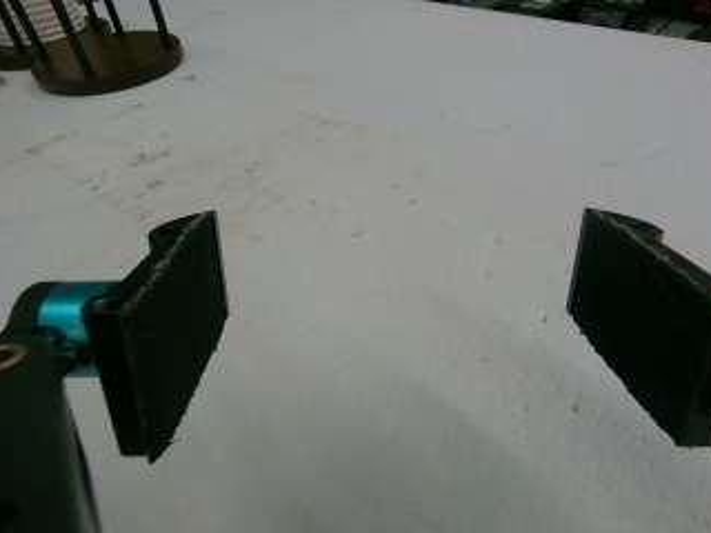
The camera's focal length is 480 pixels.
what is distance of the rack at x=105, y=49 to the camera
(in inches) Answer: 14.7 inches.
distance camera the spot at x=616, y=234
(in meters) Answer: 0.093 meters.
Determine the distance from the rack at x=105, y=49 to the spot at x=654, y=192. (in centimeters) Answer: 38.8 centimeters.
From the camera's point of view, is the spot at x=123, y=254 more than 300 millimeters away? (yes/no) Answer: No.
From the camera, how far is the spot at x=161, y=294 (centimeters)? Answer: 7.9 centimeters.
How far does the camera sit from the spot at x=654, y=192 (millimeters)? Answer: 210 millimeters.
